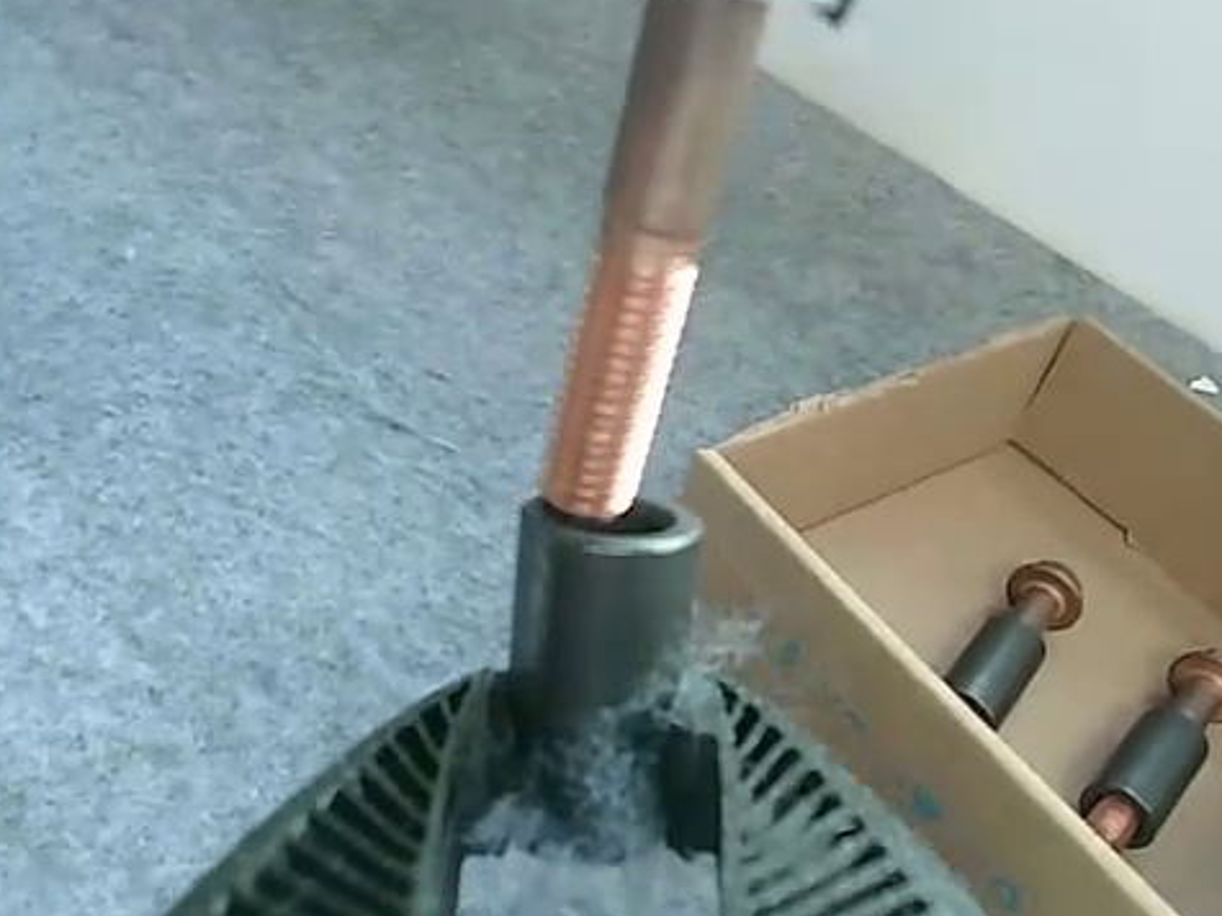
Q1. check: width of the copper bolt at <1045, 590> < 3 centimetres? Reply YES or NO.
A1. YES

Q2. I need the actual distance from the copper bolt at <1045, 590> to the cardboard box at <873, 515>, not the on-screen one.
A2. 5.5 centimetres

